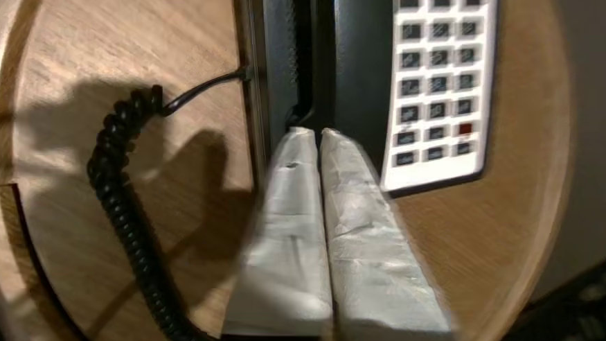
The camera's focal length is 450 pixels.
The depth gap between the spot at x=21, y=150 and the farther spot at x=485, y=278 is 150 millimetres.
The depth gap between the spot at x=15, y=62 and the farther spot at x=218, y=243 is 56 millimetres.
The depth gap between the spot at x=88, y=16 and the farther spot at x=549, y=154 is 142 millimetres.
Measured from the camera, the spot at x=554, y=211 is 373 millimetres away.
